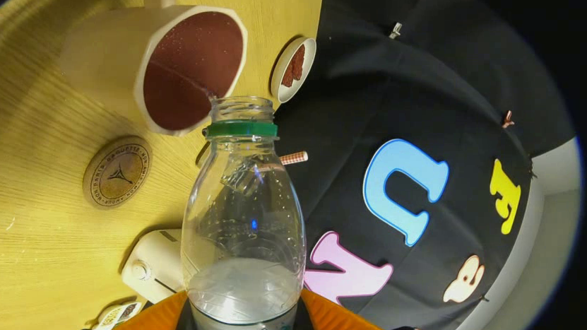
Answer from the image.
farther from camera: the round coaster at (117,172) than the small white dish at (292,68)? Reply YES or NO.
NO.
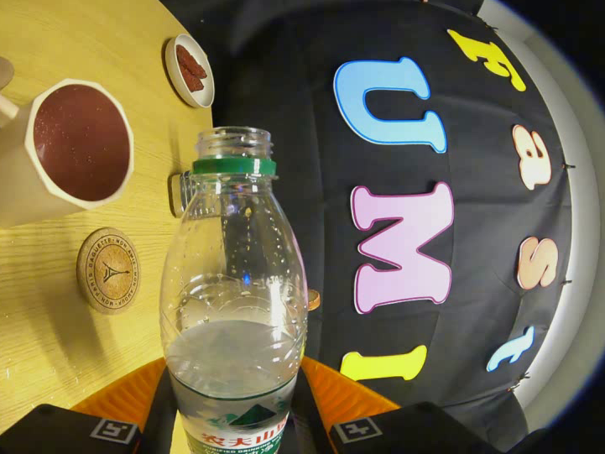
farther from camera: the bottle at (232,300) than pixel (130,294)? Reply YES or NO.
NO.
